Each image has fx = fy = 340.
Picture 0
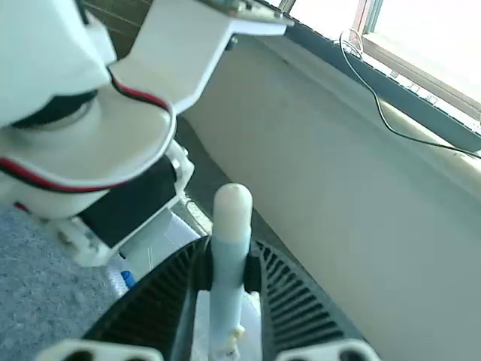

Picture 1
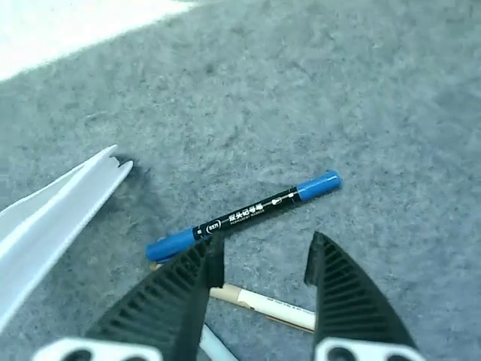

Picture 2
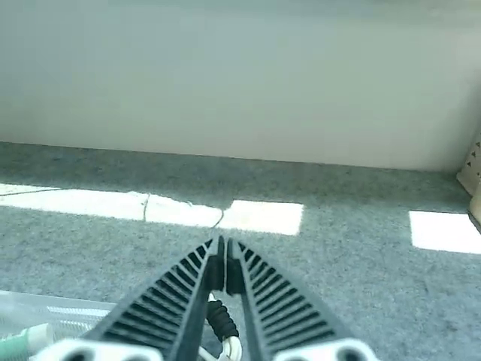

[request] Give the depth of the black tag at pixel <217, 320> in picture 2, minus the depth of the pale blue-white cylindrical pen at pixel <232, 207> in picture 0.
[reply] 16.7 centimeters
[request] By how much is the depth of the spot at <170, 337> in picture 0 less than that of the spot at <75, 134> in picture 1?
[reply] 17.8 centimeters
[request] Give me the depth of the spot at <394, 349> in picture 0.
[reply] 44.4 centimeters
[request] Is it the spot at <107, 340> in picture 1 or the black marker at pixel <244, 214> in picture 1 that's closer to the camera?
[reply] the spot at <107, 340> in picture 1
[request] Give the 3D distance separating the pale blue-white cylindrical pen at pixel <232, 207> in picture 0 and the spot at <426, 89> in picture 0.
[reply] 84.9 centimeters
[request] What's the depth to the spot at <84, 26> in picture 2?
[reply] 43.2 centimeters
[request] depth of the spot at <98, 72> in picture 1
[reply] 24.8 centimeters
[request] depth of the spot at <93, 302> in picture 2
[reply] 30.6 centimeters
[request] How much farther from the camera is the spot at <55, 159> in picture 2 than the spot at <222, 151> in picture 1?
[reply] 27.4 centimeters
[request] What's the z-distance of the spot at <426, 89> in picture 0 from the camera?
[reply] 80.3 centimeters
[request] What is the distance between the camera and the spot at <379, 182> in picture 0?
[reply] 45.3 centimeters
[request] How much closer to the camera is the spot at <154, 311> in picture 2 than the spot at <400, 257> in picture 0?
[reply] 34.7 centimeters
